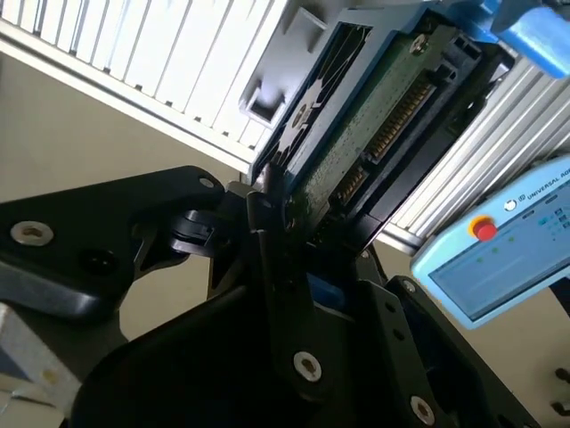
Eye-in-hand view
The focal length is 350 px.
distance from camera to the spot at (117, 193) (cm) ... 9
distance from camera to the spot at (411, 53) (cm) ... 10
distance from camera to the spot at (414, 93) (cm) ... 10
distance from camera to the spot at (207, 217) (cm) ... 11
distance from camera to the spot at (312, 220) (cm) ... 12
